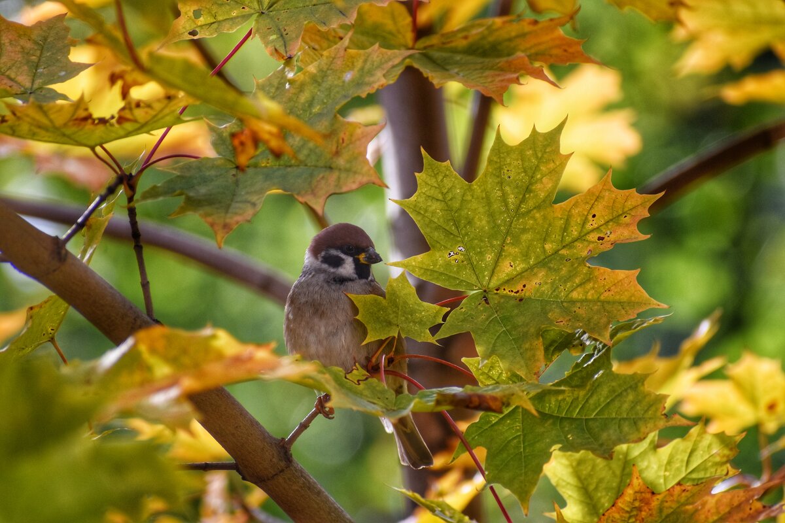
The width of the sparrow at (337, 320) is 6.1 cm.
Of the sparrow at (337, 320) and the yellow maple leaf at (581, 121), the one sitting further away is the yellow maple leaf.
